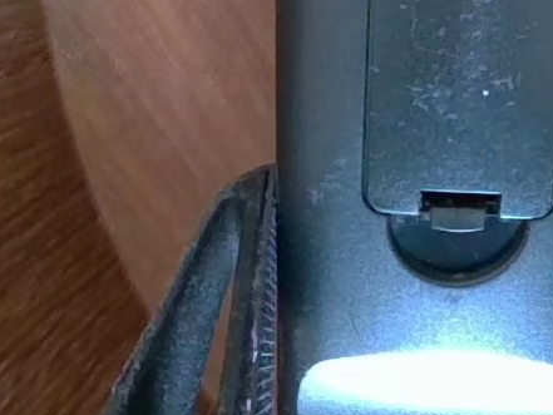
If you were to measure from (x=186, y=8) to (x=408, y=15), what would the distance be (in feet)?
0.328

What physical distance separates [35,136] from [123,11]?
0.113 feet

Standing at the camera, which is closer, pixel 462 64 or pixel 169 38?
pixel 462 64

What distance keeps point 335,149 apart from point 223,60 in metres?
0.092

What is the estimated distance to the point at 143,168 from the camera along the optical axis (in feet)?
0.663

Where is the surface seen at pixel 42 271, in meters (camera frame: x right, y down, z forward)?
(-0.052, 0.014, 0.187)

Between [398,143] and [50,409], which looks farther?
[50,409]

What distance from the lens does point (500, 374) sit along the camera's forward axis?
102 mm

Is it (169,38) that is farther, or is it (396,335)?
(169,38)

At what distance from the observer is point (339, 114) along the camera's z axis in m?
0.095

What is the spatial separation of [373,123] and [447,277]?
2.2 cm

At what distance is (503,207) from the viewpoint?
9.5 centimetres

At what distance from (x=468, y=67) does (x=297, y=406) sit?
0.166ft

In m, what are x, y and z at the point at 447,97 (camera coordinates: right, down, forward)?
(0.020, -0.013, 0.091)

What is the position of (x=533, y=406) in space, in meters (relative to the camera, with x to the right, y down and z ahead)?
(0.034, 0.026, 0.103)

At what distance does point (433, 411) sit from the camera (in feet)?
0.346

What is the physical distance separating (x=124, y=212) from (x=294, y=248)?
112 mm

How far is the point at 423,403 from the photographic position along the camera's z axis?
0.345 feet

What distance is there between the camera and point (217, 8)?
178mm

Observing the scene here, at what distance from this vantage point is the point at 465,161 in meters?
0.094

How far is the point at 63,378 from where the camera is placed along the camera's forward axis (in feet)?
0.608
